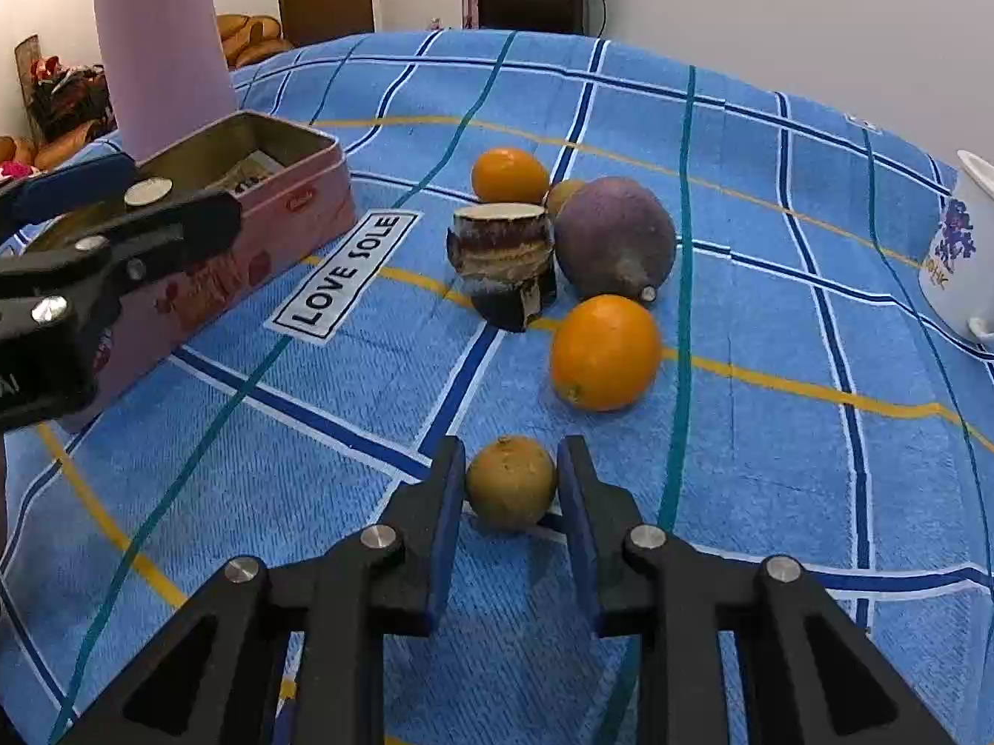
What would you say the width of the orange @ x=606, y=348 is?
It's about 4 centimetres across.
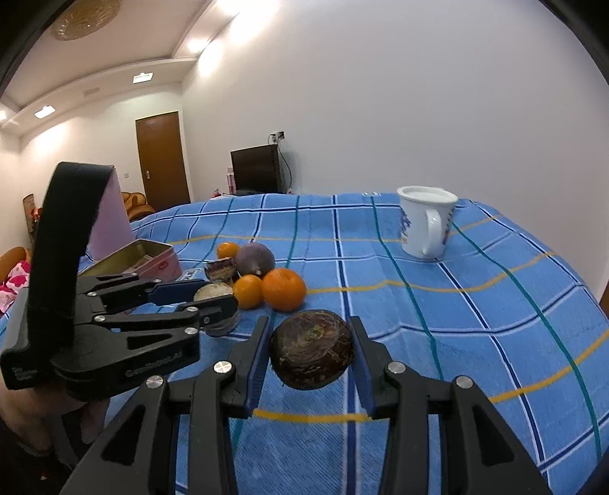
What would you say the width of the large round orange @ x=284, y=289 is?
It's about 5 centimetres across.
